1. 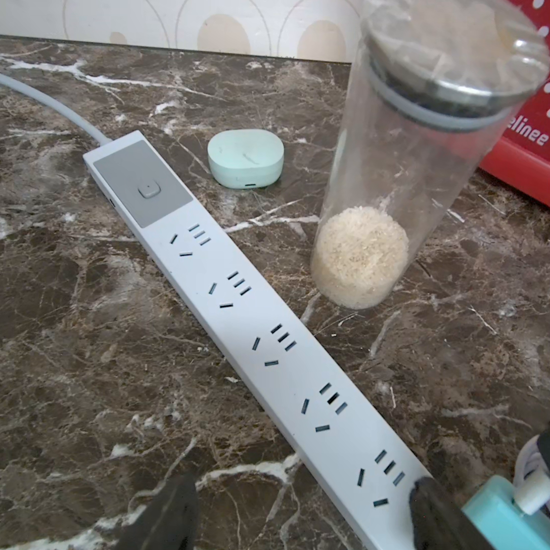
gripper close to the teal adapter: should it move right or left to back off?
Left
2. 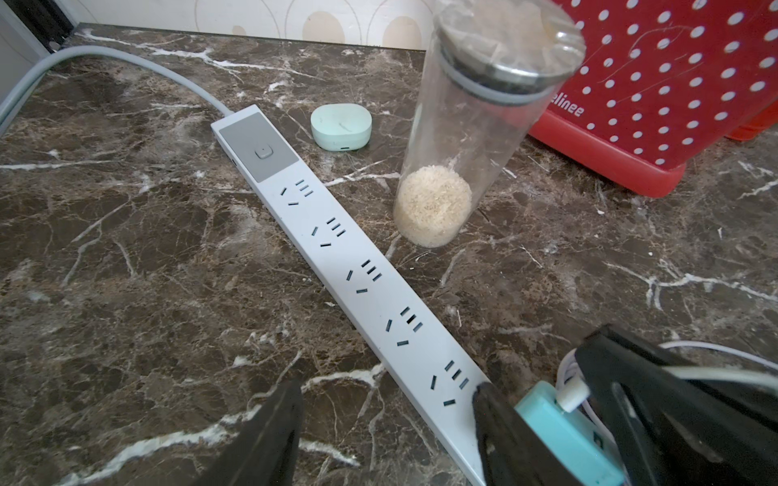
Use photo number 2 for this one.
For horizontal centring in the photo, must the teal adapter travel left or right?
Left
